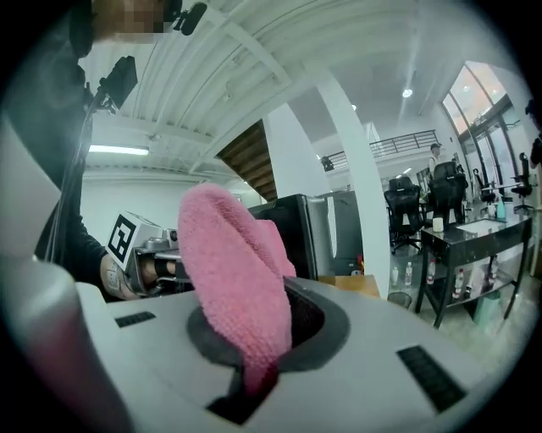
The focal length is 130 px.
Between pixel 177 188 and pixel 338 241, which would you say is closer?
pixel 338 241

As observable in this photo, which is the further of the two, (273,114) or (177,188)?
(177,188)

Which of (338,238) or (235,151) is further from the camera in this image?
(235,151)

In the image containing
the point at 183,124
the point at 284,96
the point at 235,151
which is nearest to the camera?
the point at 284,96

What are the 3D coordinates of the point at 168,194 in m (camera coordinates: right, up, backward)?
(-2.664, 0.513, -2.901)

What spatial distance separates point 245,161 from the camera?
288.8 cm

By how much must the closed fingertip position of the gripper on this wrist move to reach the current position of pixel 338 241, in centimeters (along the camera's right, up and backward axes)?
(85.5, -28.2, -133.1)

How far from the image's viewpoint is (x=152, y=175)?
2.30 metres

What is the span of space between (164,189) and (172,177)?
0.47m

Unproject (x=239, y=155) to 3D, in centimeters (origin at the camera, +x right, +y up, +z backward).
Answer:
(-66.9, 133.6, -271.3)

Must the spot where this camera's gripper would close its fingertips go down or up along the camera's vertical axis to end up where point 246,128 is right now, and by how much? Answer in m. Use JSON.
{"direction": "up", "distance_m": 1.488}

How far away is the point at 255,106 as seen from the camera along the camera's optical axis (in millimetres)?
1470

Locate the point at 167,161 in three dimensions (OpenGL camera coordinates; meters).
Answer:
(-2.496, 1.286, -2.539)

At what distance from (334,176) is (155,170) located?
23.716ft

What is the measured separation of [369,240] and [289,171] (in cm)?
141.0

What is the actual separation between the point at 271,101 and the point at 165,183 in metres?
3.23

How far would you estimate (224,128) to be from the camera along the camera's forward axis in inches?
74.37

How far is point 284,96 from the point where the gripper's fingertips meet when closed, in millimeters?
2040

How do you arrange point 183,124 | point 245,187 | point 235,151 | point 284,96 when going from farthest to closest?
point 245,187, point 235,151, point 183,124, point 284,96

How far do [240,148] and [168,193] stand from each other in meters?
2.26

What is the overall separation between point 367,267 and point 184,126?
3.18m

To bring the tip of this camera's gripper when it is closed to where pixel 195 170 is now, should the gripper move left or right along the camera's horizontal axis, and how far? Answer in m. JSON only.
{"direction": "left", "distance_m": 1.861}

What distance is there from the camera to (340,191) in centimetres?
141.9

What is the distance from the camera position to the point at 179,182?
312.5 centimetres

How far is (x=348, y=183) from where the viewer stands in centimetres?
577.1

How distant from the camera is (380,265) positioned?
0.82 m

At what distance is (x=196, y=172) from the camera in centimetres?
294.6
